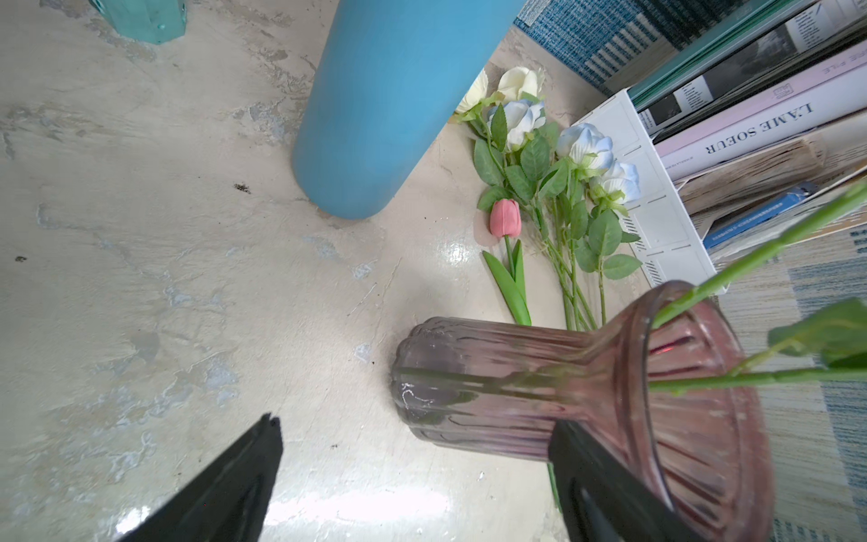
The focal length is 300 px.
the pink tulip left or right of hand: right
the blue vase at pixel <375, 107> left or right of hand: left
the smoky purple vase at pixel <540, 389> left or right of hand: right
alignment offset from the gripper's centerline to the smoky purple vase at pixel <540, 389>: right 6.1 centimeters, down 3.5 centimeters
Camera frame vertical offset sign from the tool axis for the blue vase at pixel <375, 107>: up
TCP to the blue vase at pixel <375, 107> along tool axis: 12.4 centimeters
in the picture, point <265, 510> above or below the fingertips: below
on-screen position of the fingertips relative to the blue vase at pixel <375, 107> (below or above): below
